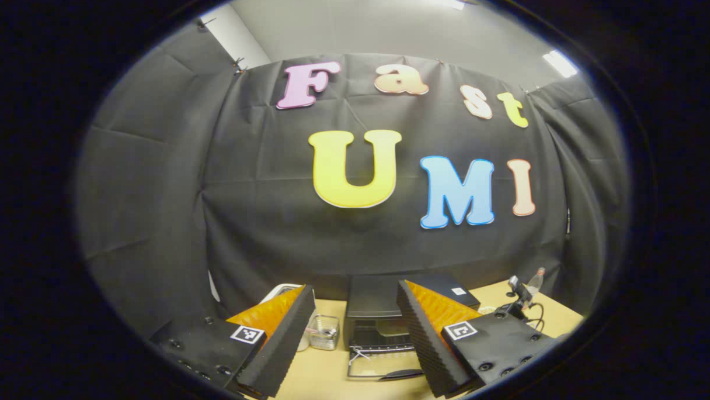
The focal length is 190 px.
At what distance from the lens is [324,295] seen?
0.68 m

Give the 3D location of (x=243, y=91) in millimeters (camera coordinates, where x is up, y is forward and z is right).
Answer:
(647, 685, -573)

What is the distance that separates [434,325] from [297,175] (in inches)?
26.58

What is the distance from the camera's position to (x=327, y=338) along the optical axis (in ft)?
1.15

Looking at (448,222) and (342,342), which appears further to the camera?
(448,222)

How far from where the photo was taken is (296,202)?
0.66 metres

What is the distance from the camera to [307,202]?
65.8cm

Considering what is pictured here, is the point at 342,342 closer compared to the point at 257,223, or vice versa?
the point at 342,342

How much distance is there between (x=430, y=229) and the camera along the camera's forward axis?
2.139 ft

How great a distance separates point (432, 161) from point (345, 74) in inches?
24.54

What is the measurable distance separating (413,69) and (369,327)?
1242mm

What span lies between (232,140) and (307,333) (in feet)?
2.82

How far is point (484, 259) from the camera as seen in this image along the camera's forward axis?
634 mm

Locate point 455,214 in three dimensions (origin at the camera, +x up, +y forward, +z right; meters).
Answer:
(-0.062, 0.654, 0.392)

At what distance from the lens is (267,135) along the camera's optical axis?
685mm

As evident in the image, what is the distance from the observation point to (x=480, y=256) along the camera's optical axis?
2.088ft
